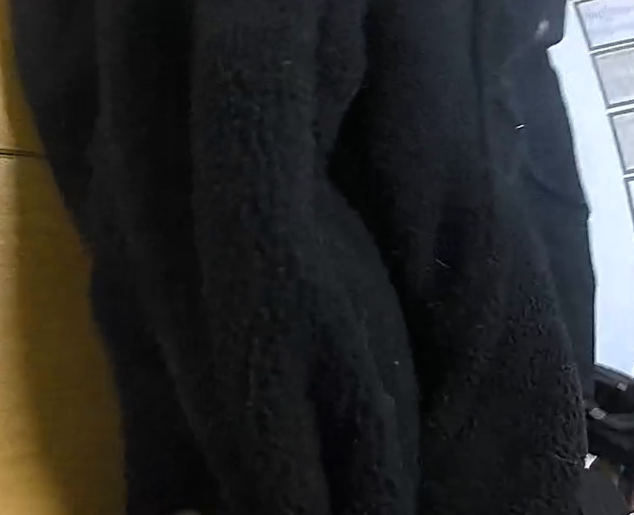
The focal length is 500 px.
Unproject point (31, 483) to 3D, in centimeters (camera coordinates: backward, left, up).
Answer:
(-10.4, 7.7, -5.4)

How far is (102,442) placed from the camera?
0.409 ft

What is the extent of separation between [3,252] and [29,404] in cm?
3.9

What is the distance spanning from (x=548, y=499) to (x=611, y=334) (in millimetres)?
1828

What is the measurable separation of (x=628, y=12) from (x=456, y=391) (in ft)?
6.682

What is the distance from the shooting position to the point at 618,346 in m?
1.553

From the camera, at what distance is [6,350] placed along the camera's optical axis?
10.9cm

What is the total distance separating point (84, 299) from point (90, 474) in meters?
0.048

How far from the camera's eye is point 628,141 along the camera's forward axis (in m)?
1.515

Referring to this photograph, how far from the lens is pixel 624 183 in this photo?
1532mm

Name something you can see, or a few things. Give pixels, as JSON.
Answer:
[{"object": "folded black fleece garment", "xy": [310, 220]}]

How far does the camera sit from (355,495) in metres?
0.072

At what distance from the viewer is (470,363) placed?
0.084 meters

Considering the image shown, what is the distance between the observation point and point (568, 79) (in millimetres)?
1629

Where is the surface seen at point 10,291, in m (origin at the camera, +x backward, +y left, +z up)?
(-0.113, 0.081, -0.006)
